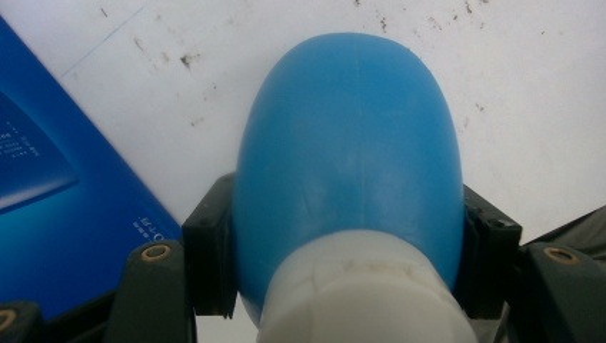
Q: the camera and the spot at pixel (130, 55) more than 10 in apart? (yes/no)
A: no
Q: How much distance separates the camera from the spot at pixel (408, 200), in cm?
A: 7.4 cm
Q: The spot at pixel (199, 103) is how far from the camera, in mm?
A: 217 mm
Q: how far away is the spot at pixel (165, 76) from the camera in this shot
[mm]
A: 211 mm
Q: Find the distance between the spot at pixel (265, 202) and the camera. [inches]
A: 3.1 in
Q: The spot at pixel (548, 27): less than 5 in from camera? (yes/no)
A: no
